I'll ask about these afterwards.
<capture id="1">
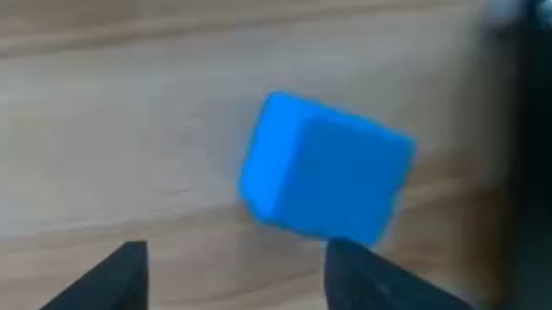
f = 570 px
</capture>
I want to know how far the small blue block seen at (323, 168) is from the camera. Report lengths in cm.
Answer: 15.3 cm
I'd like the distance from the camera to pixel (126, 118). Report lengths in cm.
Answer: 16.4 cm
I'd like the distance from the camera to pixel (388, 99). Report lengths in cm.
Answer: 18.7 cm
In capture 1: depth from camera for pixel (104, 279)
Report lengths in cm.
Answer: 8.3 cm
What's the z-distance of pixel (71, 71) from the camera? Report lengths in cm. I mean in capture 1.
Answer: 15.6 cm
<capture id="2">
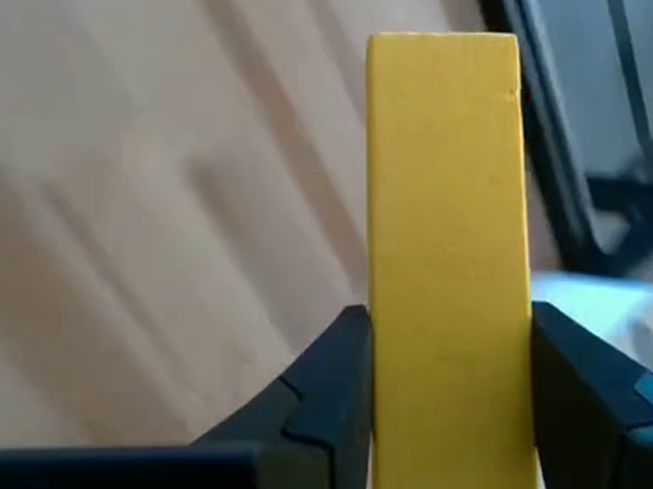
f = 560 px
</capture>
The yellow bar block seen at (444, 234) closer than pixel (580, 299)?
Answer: Yes
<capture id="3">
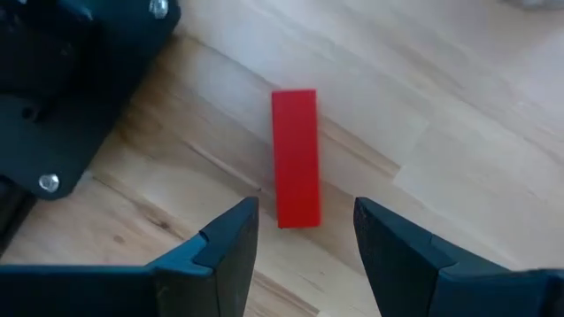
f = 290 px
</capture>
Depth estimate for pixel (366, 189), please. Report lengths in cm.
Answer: 17.2 cm
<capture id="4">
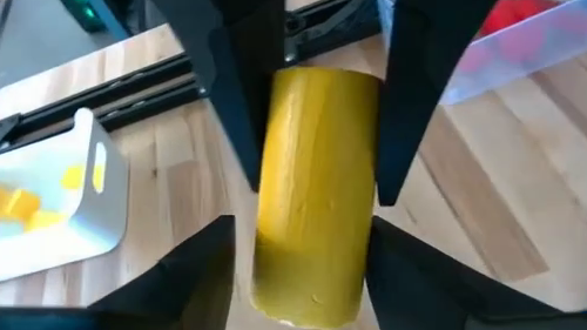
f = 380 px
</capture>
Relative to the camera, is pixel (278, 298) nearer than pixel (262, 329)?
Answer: Yes
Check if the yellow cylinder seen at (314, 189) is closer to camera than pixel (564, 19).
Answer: Yes
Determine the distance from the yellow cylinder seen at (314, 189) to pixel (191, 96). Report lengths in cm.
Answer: 41.3 cm
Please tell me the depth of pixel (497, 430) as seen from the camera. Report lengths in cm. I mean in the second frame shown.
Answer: 9.3 cm
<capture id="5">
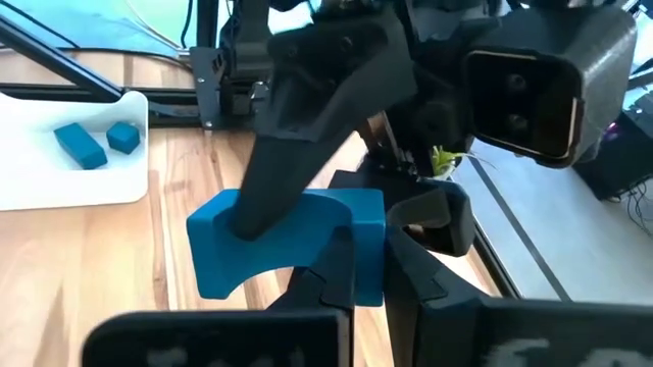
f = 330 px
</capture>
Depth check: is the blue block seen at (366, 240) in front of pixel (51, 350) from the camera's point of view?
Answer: Yes
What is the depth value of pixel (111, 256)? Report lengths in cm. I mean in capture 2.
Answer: 23.6 cm
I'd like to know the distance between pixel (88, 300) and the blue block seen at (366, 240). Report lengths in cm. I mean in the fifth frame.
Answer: 40.4 cm
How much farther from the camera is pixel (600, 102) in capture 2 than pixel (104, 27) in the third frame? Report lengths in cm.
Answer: 99.1 cm
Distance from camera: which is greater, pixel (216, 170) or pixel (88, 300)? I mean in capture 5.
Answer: Pixel (216, 170)
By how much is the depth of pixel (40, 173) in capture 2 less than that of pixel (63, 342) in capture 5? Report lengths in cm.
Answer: 11.9 cm
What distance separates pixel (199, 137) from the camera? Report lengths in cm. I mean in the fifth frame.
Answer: 54.4 cm
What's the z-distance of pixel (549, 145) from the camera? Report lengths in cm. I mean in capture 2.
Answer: 33.4 cm
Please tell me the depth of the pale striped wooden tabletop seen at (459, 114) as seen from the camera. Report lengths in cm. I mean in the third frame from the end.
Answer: 16.9 cm
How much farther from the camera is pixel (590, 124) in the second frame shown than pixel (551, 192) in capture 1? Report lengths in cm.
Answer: 96.3 cm
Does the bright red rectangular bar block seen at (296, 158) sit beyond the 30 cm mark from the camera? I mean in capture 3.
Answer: No
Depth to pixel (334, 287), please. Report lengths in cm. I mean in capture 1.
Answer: 10.1 cm
